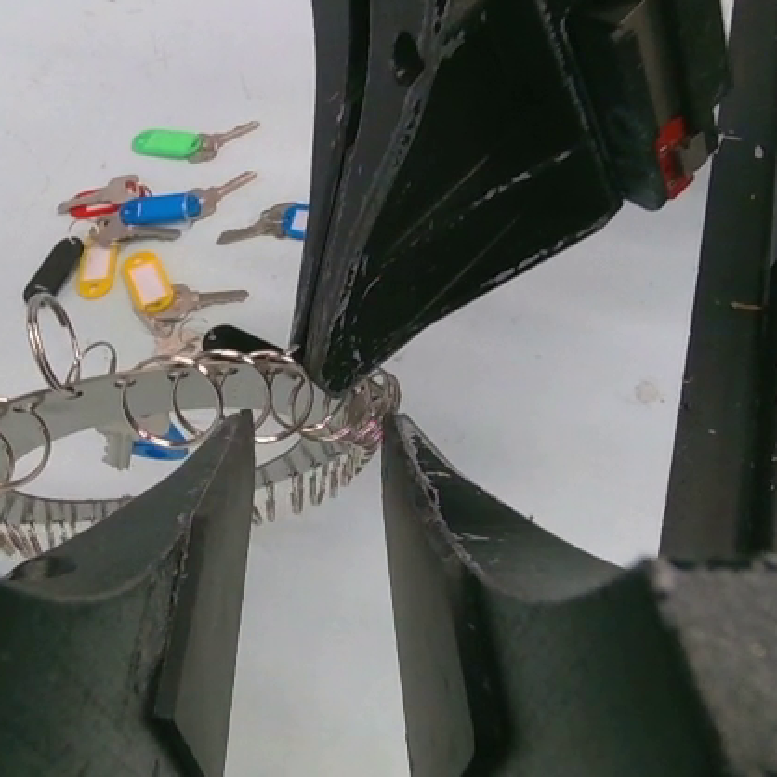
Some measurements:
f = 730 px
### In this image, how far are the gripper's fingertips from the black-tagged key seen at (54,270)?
31.5 centimetres

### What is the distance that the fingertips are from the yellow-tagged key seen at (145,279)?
28.5 centimetres

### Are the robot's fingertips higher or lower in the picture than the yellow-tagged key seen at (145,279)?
lower

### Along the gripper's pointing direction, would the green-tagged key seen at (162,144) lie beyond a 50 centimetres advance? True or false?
false

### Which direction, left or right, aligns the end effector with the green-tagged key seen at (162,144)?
left

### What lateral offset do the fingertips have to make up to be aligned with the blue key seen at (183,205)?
8.0 centimetres to the left

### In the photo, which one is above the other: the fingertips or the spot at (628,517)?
the fingertips

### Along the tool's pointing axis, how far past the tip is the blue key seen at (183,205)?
25.2 centimetres

